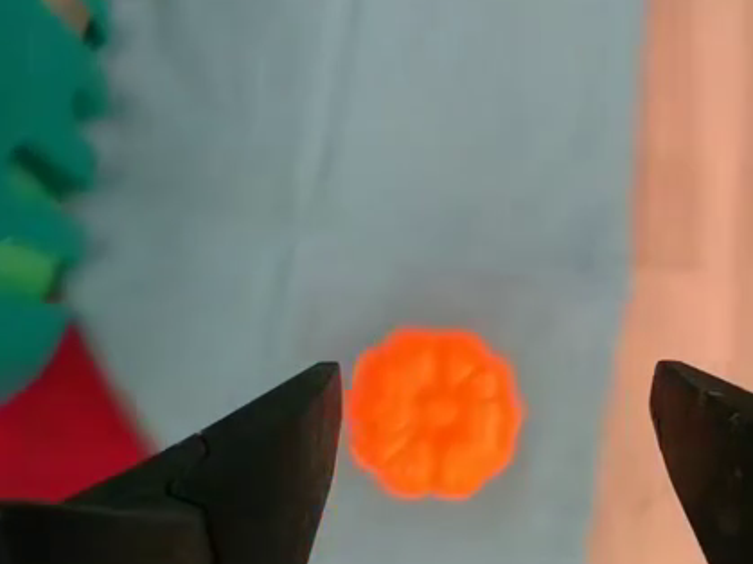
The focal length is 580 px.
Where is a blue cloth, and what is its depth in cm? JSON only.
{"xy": [365, 135], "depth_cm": 20.7}
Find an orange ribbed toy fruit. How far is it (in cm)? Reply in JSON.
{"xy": [434, 410], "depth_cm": 16.2}
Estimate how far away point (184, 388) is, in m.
0.191
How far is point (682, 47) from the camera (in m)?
0.221
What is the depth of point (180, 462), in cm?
6.8
